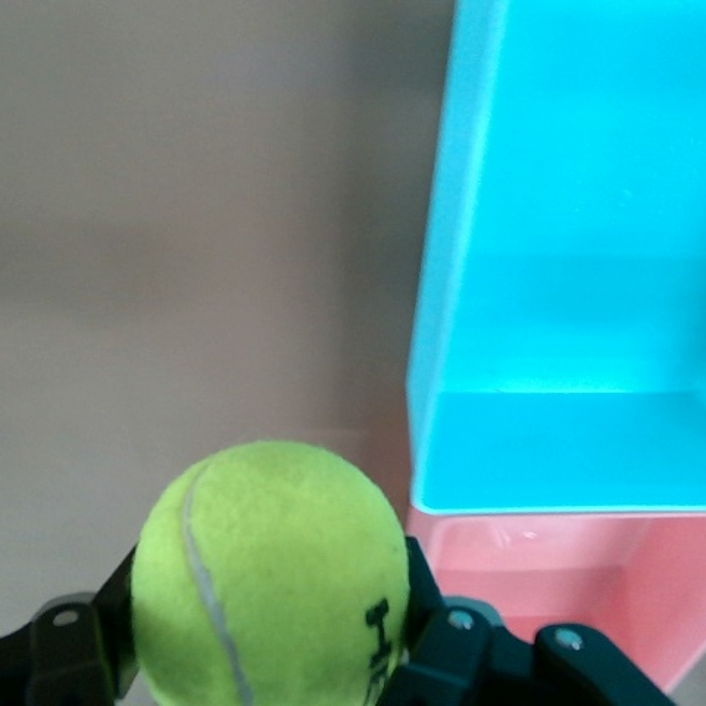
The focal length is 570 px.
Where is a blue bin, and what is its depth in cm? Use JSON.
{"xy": [600, 361], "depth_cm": 40.5}
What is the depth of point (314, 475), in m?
0.128
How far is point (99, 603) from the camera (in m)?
0.121
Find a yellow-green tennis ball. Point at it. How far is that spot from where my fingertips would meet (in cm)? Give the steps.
Where the fingertips would meet: pixel (283, 562), depth ≈ 16.4 cm
Yellow-green tennis ball: pixel (269, 572), depth ≈ 11.1 cm
Ahead = object depth − fingertip depth = 11.1 − 16.4 = -5.3 cm
Right of the fingertips ≈ 0.1 cm
Down from the fingertips ≈ -1.7 cm
Distance = √(ahead² + right² + down²) = √((-5.3)² + 0.1² + (-1.7)²) = 5.6 cm
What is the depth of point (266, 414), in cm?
42.5
